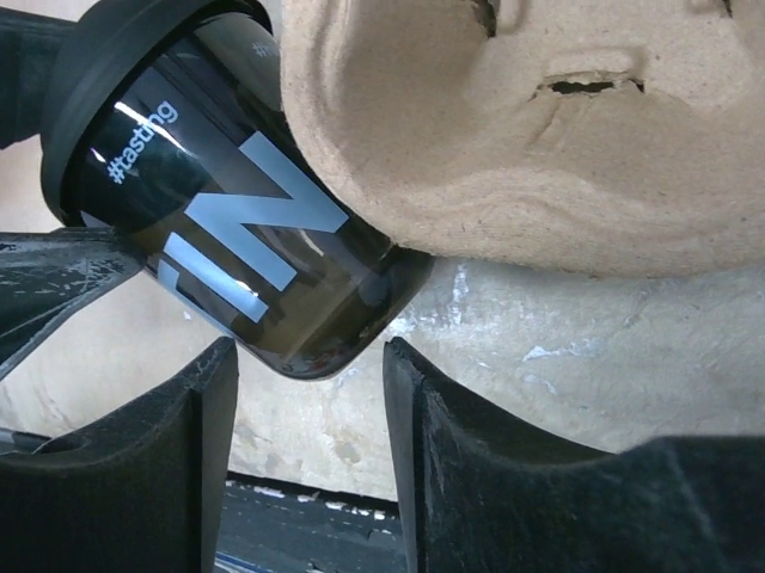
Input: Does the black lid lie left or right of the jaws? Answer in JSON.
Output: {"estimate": "left"}
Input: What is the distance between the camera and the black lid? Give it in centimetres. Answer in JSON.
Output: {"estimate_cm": 11.8}
